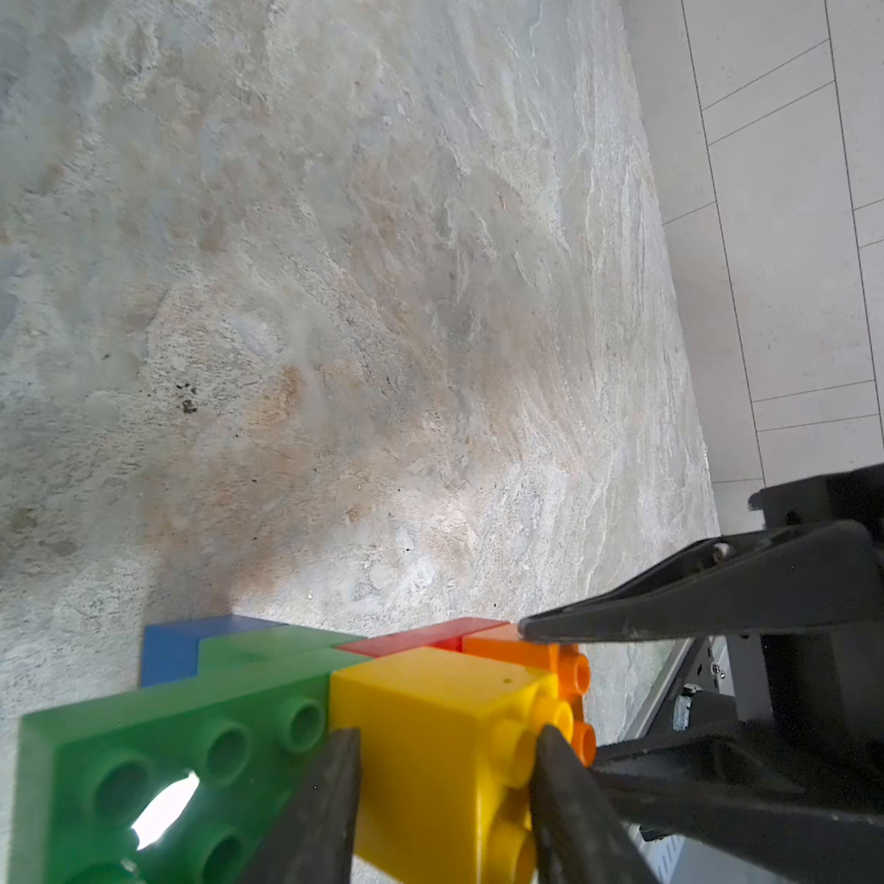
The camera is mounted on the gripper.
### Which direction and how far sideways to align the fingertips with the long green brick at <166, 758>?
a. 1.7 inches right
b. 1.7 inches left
b.

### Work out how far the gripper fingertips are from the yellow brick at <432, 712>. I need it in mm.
20 millimetres.

